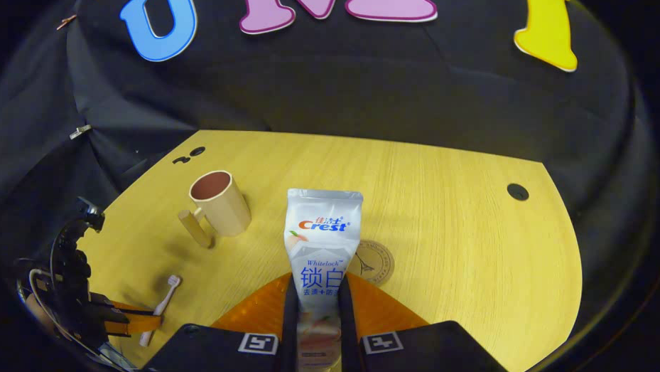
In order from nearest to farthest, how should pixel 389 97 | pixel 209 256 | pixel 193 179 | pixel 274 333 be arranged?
1. pixel 274 333
2. pixel 209 256
3. pixel 389 97
4. pixel 193 179

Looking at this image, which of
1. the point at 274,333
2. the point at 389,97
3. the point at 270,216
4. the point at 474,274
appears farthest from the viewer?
the point at 389,97

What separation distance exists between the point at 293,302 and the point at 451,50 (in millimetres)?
454

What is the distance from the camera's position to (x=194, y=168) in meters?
0.540

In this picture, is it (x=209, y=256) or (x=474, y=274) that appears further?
(x=209, y=256)

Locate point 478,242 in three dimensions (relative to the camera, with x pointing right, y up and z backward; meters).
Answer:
(0.231, -0.101, -0.292)

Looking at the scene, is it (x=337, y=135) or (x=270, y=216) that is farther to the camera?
(x=337, y=135)

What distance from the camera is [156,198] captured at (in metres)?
0.443

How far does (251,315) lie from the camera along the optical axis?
0.283 feet

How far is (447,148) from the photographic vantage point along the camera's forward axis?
1.613 feet

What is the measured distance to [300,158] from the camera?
0.521 metres

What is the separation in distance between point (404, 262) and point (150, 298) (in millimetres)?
402

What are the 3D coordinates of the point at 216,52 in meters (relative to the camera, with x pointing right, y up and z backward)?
(-0.261, 0.350, -0.399)

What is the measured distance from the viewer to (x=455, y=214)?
1.124 feet

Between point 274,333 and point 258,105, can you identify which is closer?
point 274,333

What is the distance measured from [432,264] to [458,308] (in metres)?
0.084

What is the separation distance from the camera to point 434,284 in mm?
253

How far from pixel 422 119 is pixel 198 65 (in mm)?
567

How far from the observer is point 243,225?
0.355 metres

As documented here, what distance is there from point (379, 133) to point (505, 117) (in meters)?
0.306

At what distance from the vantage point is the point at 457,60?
306 mm

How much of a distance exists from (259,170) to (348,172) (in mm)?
199

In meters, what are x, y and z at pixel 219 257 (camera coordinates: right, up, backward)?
(-0.171, -0.131, -0.315)
